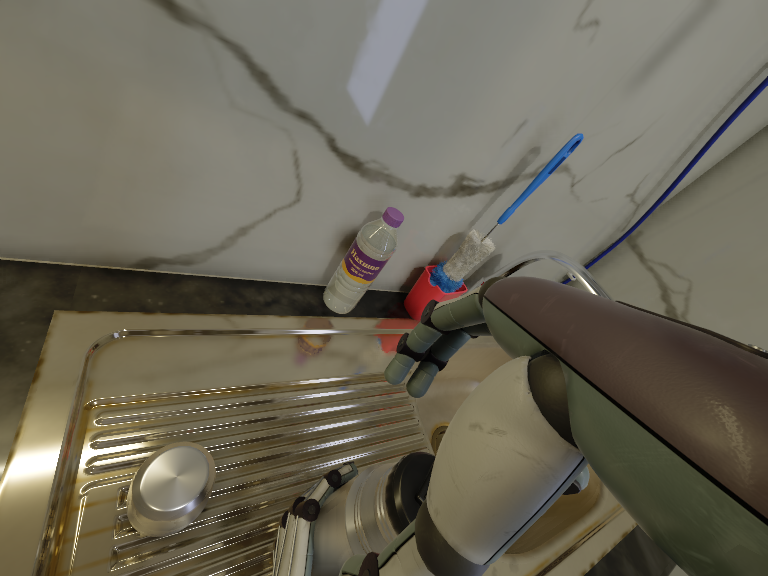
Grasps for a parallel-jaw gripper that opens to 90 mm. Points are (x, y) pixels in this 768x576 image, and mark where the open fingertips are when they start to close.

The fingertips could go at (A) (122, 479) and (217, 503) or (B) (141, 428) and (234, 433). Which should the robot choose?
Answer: A

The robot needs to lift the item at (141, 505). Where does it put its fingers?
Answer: [[117, 487], [223, 488]]

